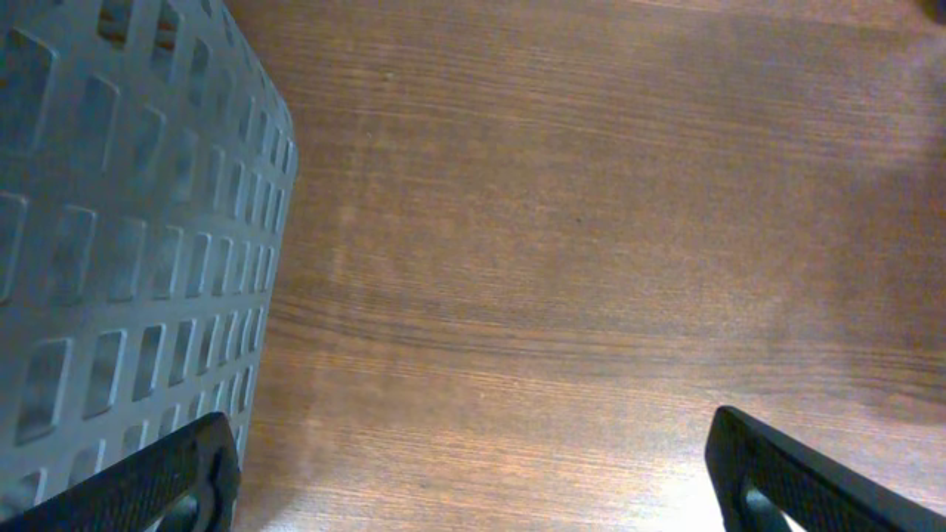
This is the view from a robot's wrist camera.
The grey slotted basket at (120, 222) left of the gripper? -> Yes
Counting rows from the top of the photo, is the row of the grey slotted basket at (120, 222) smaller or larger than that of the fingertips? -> The row number is smaller for the grey slotted basket at (120, 222).
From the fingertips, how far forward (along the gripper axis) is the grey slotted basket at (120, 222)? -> Ignoring sideways offset, the grey slotted basket at (120, 222) is ahead of the fingertips along the gripper's axis by 86 millimeters.
